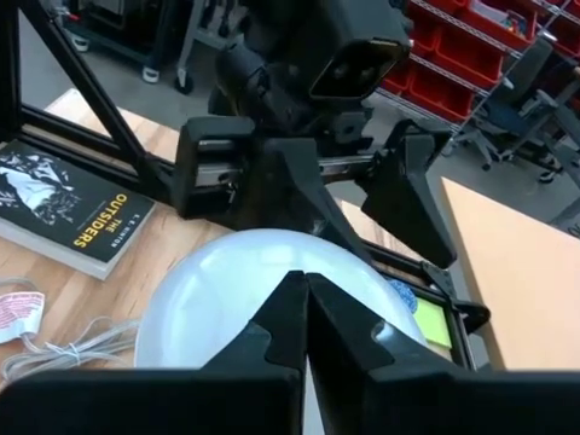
(1) For this image, determine the depth of pixel (x=32, y=116).
Options: 0.067 metres | 0.258 metres | 0.506 metres | 0.131 metres
Solution: 0.506 metres
(2) how far away is the globe at (x=228, y=301) from pixel (x=570, y=92)
Options: 3.921 metres | 8.439 metres
Solution: 3.921 metres
(3) Depth reading at the globe at (x=228, y=301)?
Options: 0.111 metres | 0.037 metres | 0.064 metres | 0.192 metres
Solution: 0.111 metres
(4) how far is it pixel (x=517, y=138) to pixel (x=32, y=116)
Options: 3.581 metres | 0.581 metres | 1.065 metres | 1.953 metres
Solution: 3.581 metres
